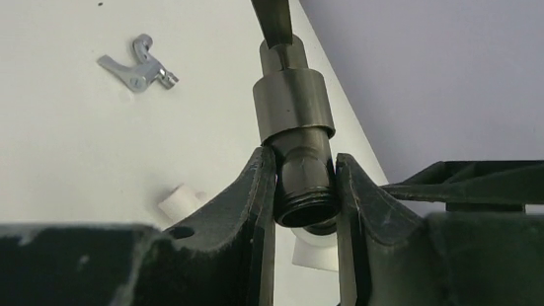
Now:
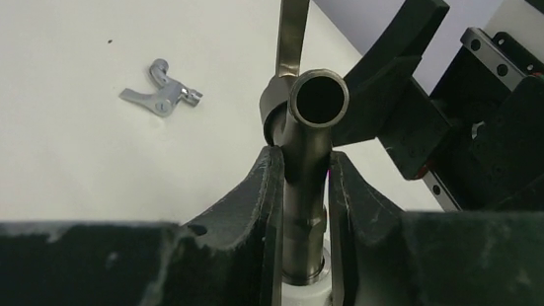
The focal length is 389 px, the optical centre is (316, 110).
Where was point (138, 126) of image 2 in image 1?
[109, 96]
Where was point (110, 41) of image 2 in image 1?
[100, 4]
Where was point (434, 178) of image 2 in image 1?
moved
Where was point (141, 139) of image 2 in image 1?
[109, 109]
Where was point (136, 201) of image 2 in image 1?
[89, 170]
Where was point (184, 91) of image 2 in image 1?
[161, 72]
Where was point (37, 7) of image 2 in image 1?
out of view
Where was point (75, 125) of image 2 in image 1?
[46, 80]
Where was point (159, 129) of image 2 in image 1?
[128, 104]
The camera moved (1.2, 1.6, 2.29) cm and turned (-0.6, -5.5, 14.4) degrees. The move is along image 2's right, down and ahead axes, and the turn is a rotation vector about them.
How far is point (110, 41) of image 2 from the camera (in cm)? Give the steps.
In image 1: (100, 4)
Lens distortion: small
With the camera's turn undone = (100, 4) rotated by (0.6, 5.5, -14.4) degrees = (127, 55)
Shift in x = 127 − 110 = 17 px
Pixels from centre = 127 − 316 = -189 px
Depth = (focal length × move right − pixels from centre × move ahead) ÷ shift = (389 × 1.2 − (-189) × 2.29) ÷ 17 = (466.8 − (-432.81)) ÷ 17 = 899.61 ÷ 17 = 52.9 cm
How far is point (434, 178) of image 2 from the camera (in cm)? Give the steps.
In image 1: it moved, so can't triangulate
Depth ≈ 22.2 cm
